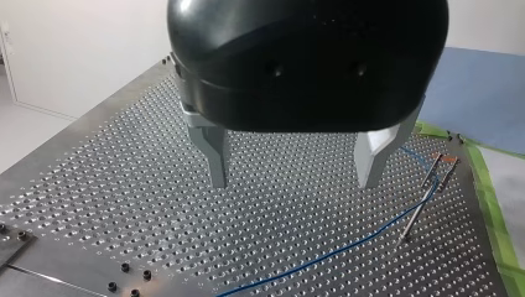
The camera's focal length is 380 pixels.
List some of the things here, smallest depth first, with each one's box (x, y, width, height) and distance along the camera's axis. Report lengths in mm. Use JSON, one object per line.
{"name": "green tape", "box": [464, 140, 61, 157], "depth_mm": 601}
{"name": "thin metal rod", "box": [397, 188, 35, 58], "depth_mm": 622}
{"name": "green tape", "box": [416, 121, 32, 16], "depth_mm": 969}

